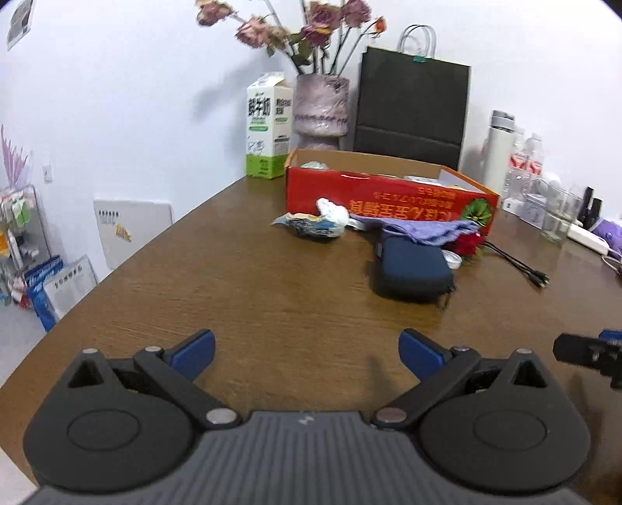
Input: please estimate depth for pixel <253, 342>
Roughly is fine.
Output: 19 cm.
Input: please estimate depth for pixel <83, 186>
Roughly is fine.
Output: 92 cm.
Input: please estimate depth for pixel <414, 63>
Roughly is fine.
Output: 51 cm.
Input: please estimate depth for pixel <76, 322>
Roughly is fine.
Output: 18 cm.
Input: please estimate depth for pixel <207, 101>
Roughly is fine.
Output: 72 cm.
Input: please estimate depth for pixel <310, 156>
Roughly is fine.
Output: 56 cm.
